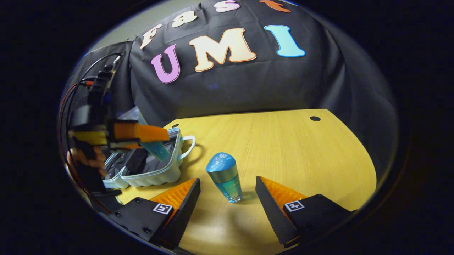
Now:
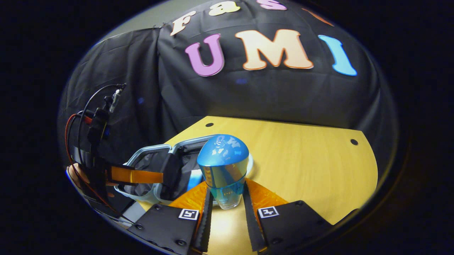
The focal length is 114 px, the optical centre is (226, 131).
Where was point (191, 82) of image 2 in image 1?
[158, 90]
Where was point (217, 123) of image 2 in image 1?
[182, 124]
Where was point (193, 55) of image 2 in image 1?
[157, 65]
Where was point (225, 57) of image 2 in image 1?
[181, 64]
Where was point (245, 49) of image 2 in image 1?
[196, 54]
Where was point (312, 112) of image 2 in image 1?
[264, 98]
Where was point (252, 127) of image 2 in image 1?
[209, 122]
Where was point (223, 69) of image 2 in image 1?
[180, 75]
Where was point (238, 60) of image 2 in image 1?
[191, 65]
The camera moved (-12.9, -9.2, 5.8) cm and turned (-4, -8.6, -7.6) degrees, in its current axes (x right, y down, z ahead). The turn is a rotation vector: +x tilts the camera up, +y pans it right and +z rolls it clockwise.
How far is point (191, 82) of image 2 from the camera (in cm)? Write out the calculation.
Match in image 1: (158, 90)
Lens distortion: too large to triangulate
Depth by eye: about 72.3 cm
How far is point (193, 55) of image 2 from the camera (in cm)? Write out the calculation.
Match in image 1: (157, 65)
Lens distortion: too large to triangulate
Depth by eye: about 56.4 cm
